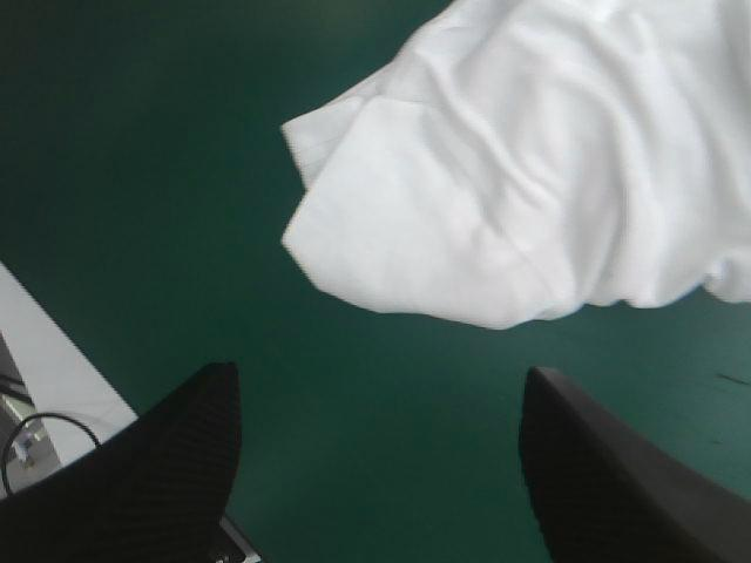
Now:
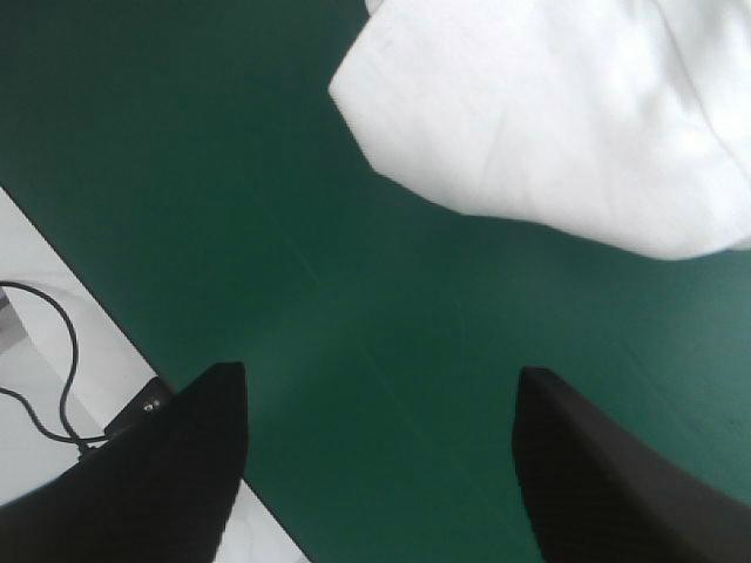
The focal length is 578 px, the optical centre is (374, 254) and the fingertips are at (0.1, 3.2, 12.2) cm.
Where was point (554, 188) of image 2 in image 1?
[427, 289]
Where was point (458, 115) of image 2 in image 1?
[363, 251]
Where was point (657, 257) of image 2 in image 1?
[492, 328]
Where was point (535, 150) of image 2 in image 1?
[413, 268]
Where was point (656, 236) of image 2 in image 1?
[489, 314]
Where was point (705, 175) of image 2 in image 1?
[513, 274]
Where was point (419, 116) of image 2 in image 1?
[339, 253]
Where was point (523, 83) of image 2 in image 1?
[401, 229]
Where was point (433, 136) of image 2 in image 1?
[350, 265]
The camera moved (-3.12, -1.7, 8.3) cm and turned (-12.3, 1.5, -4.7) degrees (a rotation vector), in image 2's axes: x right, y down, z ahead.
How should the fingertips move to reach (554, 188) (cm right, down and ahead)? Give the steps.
Match in image 1: (427, 289)
Lens distortion: small
Without the rotation = (427, 289) rotated by (12.3, -1.5, 4.7) degrees = (414, 168)
Parallax in x = 414 - 554 = -140 px
Pixels from centre = 414 - 374 = 40 px
Depth = (focal length × move right - pixels from centre × move ahead) / parallax = (578 × (-3.12) - 40 × 8.3) / (-140) = (-1803.36 - 332) / (-140) = -2135.36 / (-140) = 15.3 cm
Right of the camera = (x - centre x) × depth / focal length = (554 - 374) × 15.3 / 578 = 4.8 cm
Down from the camera = (y - centre y) × depth / focal length = (188 - 254) × 15.3 / 578 = -1.7 cm
Offset = (right, down, depth) - fingertips = (4.8, -1.7, 15.3) - (0.1, 3.2, 12.2) = (4.7, -4.9, 3.1) cm
Between the fingers? no
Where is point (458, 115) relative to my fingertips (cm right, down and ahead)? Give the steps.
Match in image 1: (363, 251)
Lens distortion: small
Without the rotation = (363, 251) rotated by (12.3, -1.5, 4.7) degrees = (353, 123)
Parallax in x = 353 - 458 = -105 px
Pixels from centre = 353 - 374 = -21 px
Depth = (focal length × move right - pixels from centre × move ahead) / parallax = (578 × (-3.12) - (-21) × 8.3) / (-105) = (-1803.36 - (-174.3)) / (-105) = -1629.06 / (-105) = 15.5 cm
Right of the camera = (x - centre x) × depth / focal length = (458 - 374) × 15.5 / 578 = 2.3 cm
Down from the camera = (y - centre y) × depth / focal length = (115 - 254) × 15.5 / 578 = -3.7 cm
Offset = (right, down, depth) - fingertips = (2.3, -3.7, 15.5) - (0.1, 3.2, 12.2) = (2.2, -6.9, 3.3) cm
Between the fingers? no
